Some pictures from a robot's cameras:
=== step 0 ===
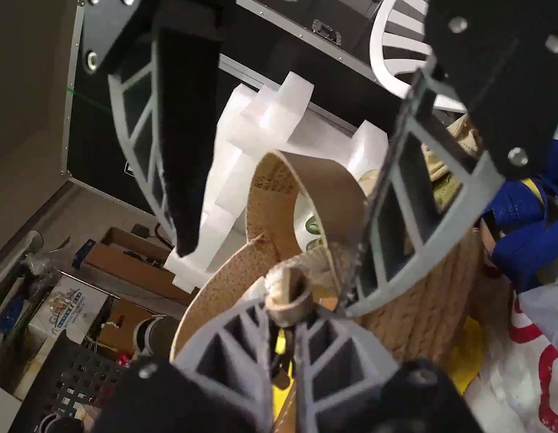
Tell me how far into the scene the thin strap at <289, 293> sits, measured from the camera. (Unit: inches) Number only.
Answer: 3.8
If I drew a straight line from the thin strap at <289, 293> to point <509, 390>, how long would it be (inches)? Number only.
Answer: 5.0
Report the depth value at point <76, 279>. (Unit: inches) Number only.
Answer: 84.6
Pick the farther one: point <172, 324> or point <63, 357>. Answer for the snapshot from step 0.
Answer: point <63, 357>
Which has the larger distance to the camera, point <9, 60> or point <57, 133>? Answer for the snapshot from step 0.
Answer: point <57, 133>
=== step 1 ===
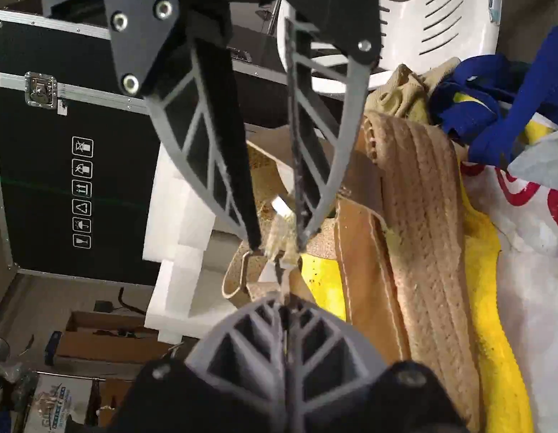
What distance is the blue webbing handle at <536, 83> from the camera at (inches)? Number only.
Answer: 7.1
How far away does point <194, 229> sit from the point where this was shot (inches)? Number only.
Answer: 38.2
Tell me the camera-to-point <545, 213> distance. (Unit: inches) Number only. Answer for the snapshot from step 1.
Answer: 6.4
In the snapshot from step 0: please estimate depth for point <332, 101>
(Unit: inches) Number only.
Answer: 42.6
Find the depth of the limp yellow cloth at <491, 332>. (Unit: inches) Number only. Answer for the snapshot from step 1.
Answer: 6.1
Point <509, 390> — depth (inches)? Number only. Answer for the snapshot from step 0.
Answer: 5.7
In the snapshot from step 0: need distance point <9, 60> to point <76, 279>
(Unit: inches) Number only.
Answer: 74.3
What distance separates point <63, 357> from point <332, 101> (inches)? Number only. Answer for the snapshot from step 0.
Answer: 38.7
